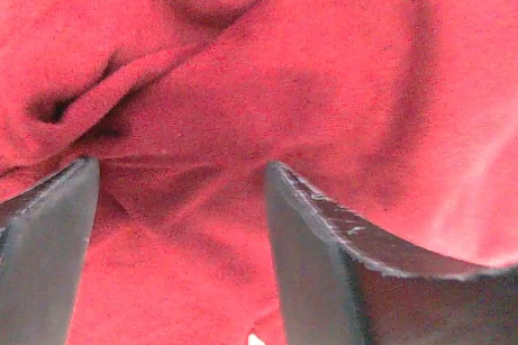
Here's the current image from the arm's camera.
<question>70 millimetres forward along the gripper axis — would that still leave it short of the maroon cloth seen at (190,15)?</question>
<answer>no</answer>
<question>How far sideways must you move the gripper to be aligned with the maroon cloth? Reply in plain English.</question>
<answer>Around 3 millimetres to the right.</answer>
